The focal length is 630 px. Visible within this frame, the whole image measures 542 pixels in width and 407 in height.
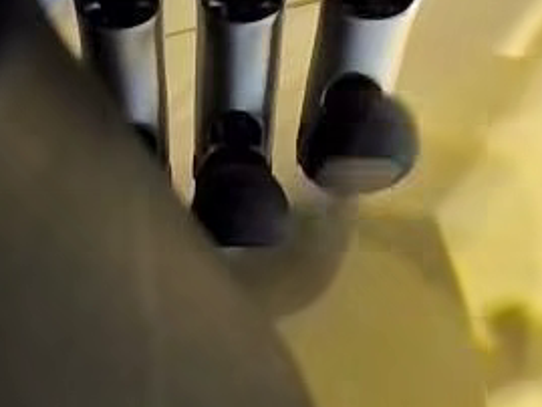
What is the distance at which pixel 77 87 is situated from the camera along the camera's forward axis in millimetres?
74

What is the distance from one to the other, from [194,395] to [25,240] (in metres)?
0.025

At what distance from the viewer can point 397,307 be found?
0.461ft

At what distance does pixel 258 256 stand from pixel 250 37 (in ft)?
0.189

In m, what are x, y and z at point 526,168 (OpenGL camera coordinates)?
(0.060, 0.008, -0.159)

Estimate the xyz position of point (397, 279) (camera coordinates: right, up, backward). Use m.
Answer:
(0.027, -0.017, -0.143)

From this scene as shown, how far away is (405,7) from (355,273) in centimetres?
6.1

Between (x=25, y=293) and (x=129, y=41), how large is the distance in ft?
0.183

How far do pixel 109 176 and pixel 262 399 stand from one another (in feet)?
0.111

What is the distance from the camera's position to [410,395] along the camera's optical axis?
0.139m

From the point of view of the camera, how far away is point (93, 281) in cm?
6.3

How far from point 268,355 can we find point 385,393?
0.196 ft

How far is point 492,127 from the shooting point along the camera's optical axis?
167 millimetres

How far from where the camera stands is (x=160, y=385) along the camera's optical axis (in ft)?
0.209

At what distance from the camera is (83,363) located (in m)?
0.057

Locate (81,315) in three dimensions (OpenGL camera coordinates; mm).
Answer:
(-18, -11, -60)

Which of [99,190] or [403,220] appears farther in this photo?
[403,220]

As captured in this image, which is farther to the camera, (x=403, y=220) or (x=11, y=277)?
(x=403, y=220)

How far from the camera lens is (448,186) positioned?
6.24 inches

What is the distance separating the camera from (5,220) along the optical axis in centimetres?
5.8
